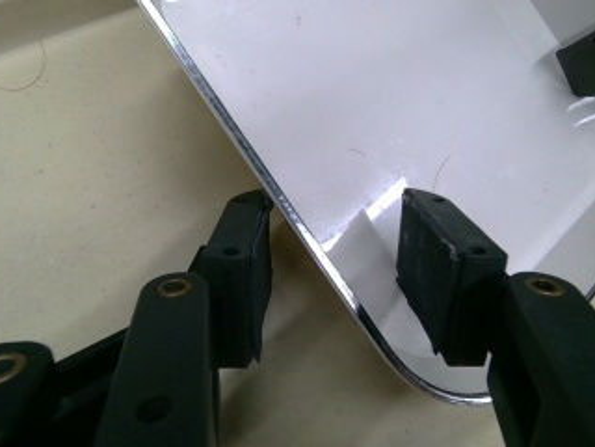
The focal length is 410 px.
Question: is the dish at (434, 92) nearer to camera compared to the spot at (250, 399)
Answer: No.

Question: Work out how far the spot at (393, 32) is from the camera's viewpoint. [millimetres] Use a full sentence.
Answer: The spot at (393, 32) is at a depth of 129 millimetres.

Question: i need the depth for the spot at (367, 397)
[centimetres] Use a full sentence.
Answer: From where the picture was taken, the spot at (367, 397) is about 10 centimetres away.

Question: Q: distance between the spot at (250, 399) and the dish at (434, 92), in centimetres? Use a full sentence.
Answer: The distance of the spot at (250, 399) from the dish at (434, 92) is about 11 centimetres.

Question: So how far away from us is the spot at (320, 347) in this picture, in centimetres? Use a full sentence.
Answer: The distance between the lens and the spot at (320, 347) is 11 centimetres.

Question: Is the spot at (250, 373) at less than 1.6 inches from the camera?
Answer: No.

